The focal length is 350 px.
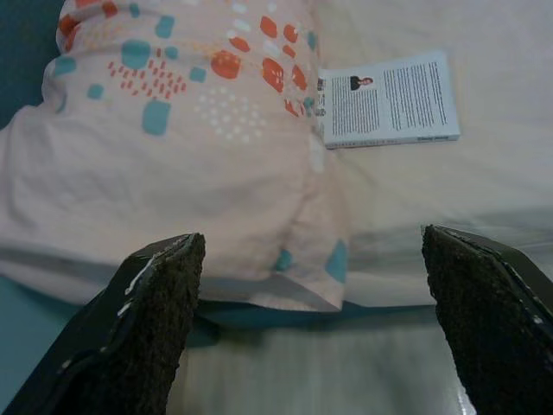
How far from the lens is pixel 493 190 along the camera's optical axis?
1.347ft

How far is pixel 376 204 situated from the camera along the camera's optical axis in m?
0.43

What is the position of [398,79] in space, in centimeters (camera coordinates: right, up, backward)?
(17.4, 18.8, -50.9)

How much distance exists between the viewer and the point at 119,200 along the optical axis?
0.29 m

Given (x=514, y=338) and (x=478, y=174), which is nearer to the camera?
(x=514, y=338)

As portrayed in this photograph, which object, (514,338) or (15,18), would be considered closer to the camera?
(514,338)

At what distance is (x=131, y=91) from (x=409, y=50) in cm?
43.3

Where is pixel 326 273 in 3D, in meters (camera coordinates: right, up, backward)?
(0.047, -0.063, -0.350)

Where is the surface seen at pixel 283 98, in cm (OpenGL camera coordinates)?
(0.5, 11.6, -37.0)

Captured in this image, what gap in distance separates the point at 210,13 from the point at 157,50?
93mm

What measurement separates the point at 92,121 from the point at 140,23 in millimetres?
120

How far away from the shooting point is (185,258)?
0.306 ft

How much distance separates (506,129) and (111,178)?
1.510 ft

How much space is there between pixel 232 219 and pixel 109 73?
17.4 centimetres

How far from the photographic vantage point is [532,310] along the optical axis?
2.45 inches

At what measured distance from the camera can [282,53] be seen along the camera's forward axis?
415mm

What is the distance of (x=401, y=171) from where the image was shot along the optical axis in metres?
0.45

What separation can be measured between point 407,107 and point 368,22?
0.22 meters

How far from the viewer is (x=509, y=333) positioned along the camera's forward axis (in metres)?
0.07

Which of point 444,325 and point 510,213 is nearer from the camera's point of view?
point 444,325

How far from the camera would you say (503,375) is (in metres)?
0.07

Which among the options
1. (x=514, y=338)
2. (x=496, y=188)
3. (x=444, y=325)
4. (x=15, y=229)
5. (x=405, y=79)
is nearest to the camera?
(x=514, y=338)

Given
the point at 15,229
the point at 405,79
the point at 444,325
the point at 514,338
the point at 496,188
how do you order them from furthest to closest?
the point at 405,79 > the point at 496,188 > the point at 15,229 > the point at 444,325 > the point at 514,338
